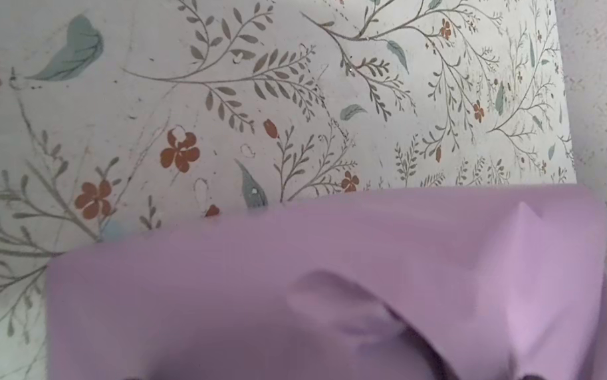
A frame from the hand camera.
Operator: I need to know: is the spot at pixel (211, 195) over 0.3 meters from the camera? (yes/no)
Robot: No.
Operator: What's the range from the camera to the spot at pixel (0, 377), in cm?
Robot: Approximately 14.2 centimeters.
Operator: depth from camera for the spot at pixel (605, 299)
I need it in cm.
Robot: The spot at pixel (605, 299) sits about 14.2 centimeters away.
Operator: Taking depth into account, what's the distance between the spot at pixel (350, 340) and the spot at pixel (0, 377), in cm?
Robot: Around 11.1 centimeters.
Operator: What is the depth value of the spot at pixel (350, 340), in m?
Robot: About 0.089 meters from the camera.
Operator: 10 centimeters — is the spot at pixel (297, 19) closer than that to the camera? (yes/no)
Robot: No.
